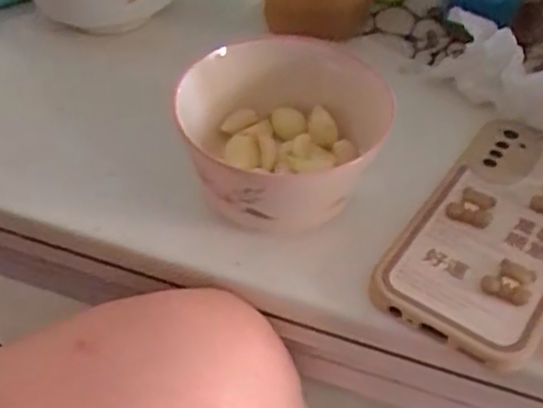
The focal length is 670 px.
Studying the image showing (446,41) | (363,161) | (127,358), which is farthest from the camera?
(446,41)

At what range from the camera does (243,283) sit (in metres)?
0.34

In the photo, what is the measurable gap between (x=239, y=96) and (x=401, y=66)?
0.14 metres

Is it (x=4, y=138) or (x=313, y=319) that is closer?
(x=313, y=319)

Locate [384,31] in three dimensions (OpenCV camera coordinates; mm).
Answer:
(84, -130, 505)

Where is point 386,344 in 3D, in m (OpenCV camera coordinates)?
(0.057, 0.070, 0.334)

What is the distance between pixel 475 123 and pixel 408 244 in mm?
118

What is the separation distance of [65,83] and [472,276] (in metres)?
0.33

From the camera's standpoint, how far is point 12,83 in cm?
51.4

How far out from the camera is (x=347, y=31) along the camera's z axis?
51.8 centimetres

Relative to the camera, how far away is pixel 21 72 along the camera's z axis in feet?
1.66

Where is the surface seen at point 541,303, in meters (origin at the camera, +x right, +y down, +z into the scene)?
(0.127, 0.047, 0.321)

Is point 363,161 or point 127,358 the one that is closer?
point 127,358

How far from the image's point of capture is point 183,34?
20.66 inches

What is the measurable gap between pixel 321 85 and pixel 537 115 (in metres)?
0.13

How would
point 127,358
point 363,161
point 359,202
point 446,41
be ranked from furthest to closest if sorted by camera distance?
point 446,41, point 359,202, point 363,161, point 127,358

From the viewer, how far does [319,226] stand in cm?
35.7

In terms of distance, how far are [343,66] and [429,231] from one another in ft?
0.34

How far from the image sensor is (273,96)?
15.58 inches

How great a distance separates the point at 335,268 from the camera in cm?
34.1

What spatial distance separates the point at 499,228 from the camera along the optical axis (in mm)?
351

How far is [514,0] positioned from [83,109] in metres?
0.33
